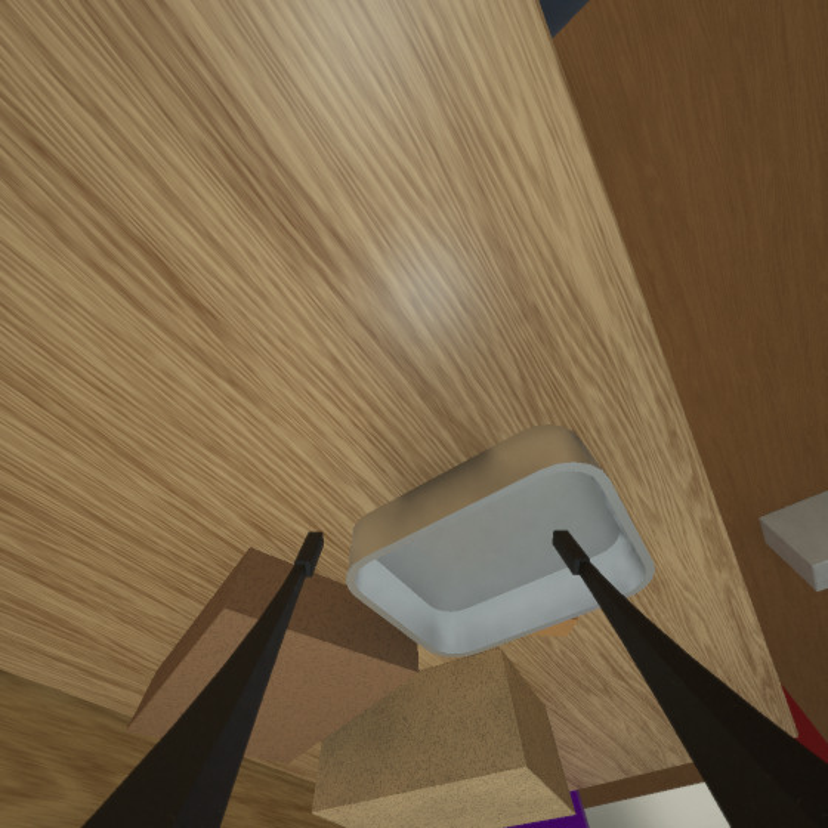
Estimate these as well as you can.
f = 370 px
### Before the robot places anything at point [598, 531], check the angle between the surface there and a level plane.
0 degrees

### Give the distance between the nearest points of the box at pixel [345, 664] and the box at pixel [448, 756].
16mm

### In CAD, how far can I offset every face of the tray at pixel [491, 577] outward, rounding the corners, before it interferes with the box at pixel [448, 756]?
80mm

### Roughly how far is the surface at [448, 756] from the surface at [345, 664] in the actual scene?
148mm

